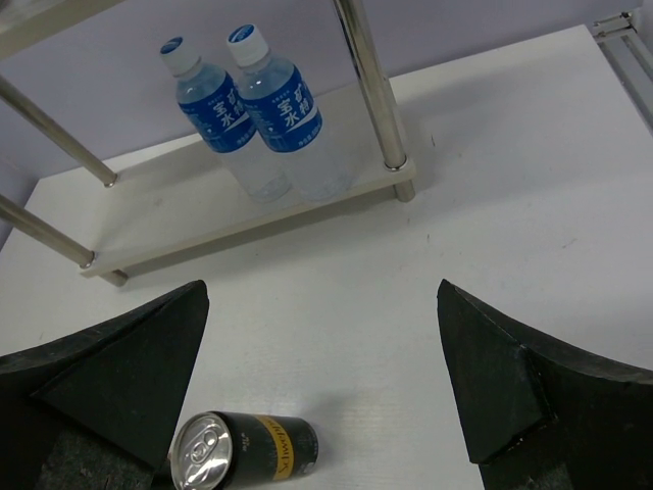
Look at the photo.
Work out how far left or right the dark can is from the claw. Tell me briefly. 7.4 cm to the left, approximately.
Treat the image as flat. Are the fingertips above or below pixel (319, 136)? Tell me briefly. The fingertips appear below pixel (319, 136) in the image.
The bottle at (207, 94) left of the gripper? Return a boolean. True
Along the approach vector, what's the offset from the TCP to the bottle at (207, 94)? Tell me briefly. Around 28.0 cm forward.
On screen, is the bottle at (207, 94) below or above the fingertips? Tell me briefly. In the image, the bottle at (207, 94) is above the fingertips.
